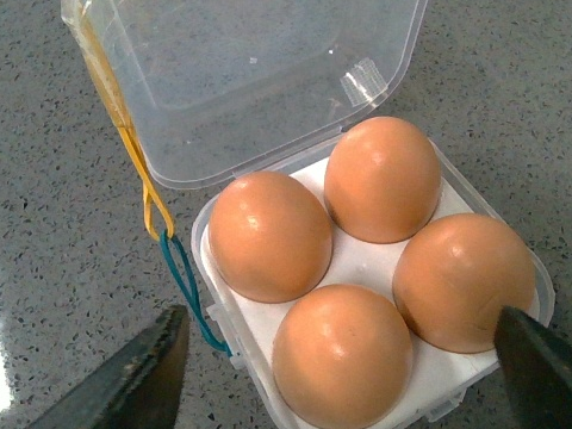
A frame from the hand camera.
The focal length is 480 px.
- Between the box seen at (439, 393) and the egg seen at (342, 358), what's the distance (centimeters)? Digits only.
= 4
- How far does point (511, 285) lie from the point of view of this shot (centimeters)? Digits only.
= 13
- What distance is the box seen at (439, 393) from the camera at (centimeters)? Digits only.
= 14
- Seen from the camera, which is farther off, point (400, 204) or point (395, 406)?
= point (400, 204)
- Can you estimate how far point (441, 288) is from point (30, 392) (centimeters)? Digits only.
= 15
